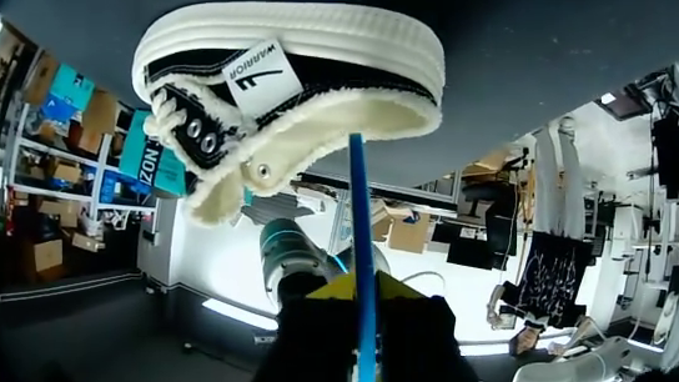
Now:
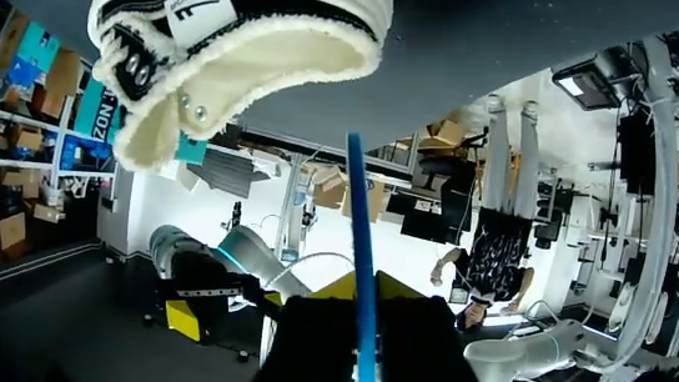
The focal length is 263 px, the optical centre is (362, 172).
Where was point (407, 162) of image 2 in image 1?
[451, 192]
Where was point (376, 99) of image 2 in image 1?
[425, 141]
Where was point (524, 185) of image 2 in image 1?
[571, 204]
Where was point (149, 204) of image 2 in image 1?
[191, 238]
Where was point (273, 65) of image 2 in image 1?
[334, 125]
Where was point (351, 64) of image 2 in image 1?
[413, 125]
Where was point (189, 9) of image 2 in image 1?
[251, 79]
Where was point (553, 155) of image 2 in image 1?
[593, 168]
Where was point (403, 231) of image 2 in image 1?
[449, 259]
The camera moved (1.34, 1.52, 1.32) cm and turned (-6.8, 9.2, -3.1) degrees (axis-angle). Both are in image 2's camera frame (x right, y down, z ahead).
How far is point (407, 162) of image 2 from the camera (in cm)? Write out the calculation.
Same point in image 1: (451, 192)
Lens distortion: small
Without the rotation = (451, 192) rotated by (6.8, -9.2, 3.1) degrees = (405, 164)
Disparity in x = 405 − 407 = -2 px, too small to triangulate
Estimated depth ≈ 145.5 cm
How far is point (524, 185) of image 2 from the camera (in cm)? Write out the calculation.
Same point in image 1: (571, 204)
Lens distortion: too large to triangulate
Estimated depth ≈ 150.7 cm
